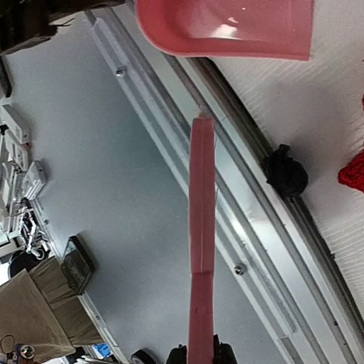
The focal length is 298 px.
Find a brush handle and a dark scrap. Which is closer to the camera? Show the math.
Brush handle: pixel (200, 261), depth ≈ 11.0 cm
Dark scrap: pixel (285, 170), depth ≈ 21.3 cm
Comparison: 11.0 < 21.3
Closer to the camera: brush handle
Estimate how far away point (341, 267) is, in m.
0.227
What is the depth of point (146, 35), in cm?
19.4
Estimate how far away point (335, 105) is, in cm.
18.9
